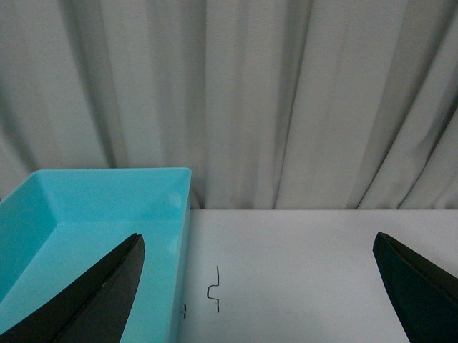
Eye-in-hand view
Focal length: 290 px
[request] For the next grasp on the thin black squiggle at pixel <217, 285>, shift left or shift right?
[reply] Left, I think.
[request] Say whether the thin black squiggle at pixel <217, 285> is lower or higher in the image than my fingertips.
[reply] The thin black squiggle at pixel <217, 285> is lower in the image.
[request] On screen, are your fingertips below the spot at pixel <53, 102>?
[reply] Yes.
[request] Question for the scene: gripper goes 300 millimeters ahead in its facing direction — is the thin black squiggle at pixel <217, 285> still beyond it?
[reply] no
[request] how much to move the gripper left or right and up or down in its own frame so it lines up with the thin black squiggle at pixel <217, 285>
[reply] It's 24 millimeters to the left and 255 millimeters down.
